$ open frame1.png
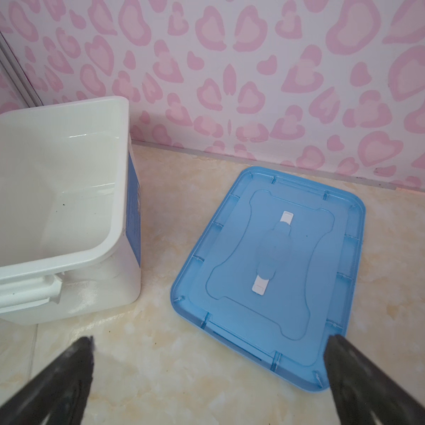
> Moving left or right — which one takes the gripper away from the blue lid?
Left.
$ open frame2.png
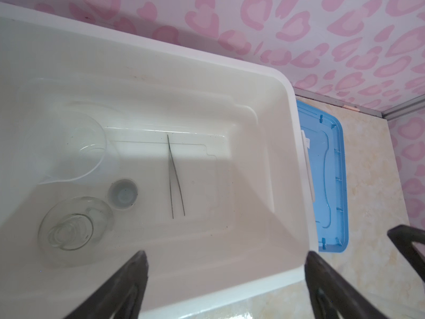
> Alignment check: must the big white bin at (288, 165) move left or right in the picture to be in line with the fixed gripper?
Left.
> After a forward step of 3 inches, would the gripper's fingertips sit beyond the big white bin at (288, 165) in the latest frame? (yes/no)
No.
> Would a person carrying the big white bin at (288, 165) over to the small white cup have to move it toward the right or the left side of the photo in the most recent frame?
Left.
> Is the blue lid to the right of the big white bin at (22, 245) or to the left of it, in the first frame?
Right.
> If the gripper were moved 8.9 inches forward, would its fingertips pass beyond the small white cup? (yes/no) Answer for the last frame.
Yes.
